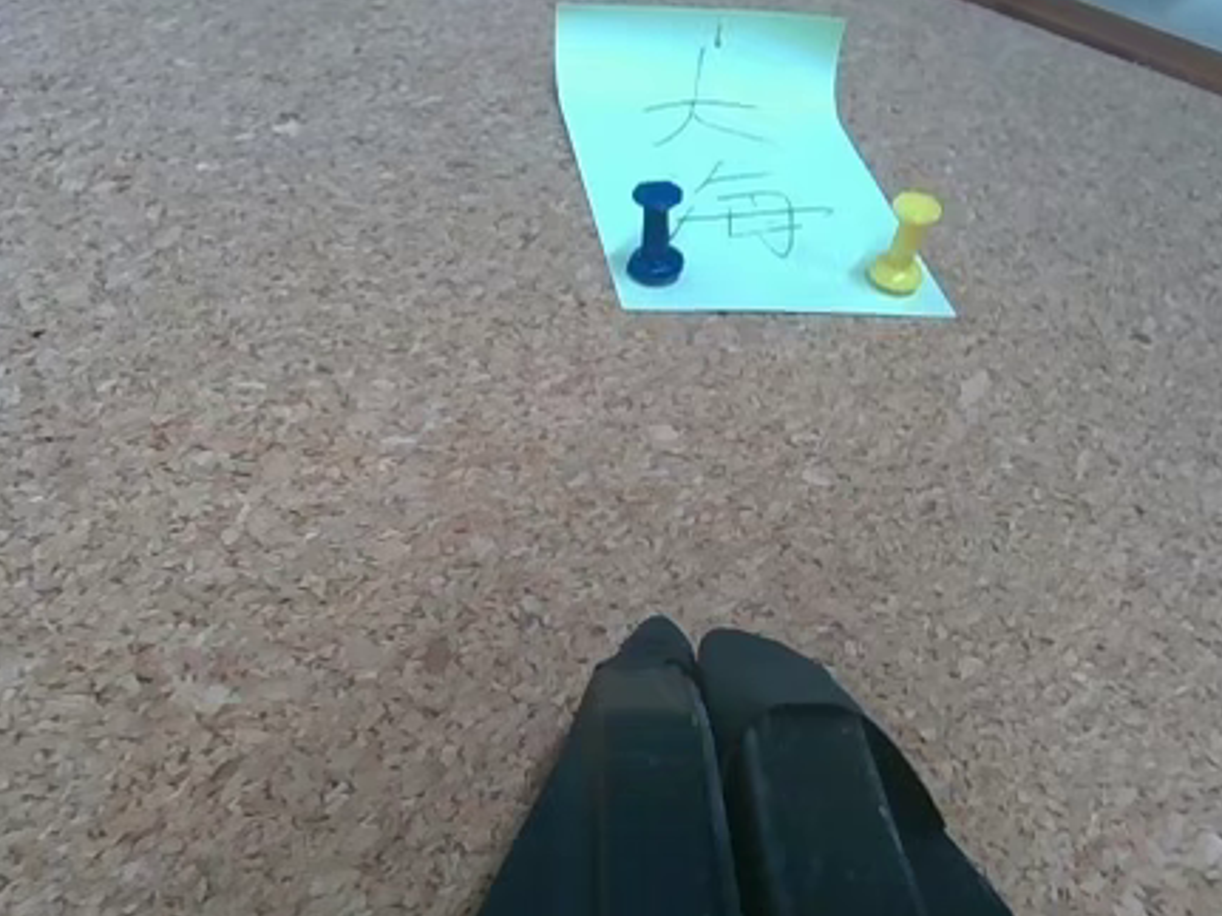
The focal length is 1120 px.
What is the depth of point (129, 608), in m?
0.109
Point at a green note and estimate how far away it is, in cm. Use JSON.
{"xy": [713, 100], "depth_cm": 20.1}
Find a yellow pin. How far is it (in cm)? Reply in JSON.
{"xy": [897, 270], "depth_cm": 16.6}
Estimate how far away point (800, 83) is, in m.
0.208
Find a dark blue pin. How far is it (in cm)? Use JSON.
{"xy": [656, 262], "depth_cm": 15.7}
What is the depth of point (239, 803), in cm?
9.7
